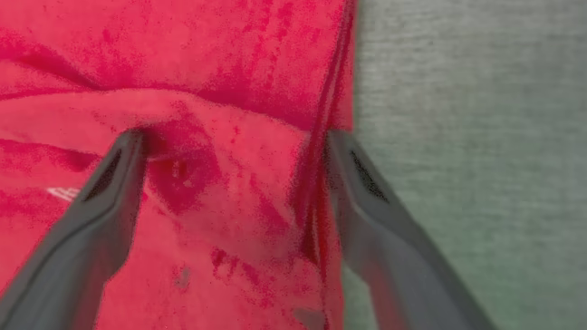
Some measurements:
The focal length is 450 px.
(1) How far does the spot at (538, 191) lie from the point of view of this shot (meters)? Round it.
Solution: Its depth is about 0.11 meters.
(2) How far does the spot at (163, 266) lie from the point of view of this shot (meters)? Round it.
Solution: Its depth is about 0.13 meters.
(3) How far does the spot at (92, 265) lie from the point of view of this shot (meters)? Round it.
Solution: Its depth is about 0.07 meters.
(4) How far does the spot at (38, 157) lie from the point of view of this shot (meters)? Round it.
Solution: Its depth is about 0.13 meters.
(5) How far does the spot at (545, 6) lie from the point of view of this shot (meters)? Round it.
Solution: Its depth is about 0.11 meters.
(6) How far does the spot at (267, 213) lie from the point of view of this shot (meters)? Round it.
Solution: Its depth is about 0.11 meters.
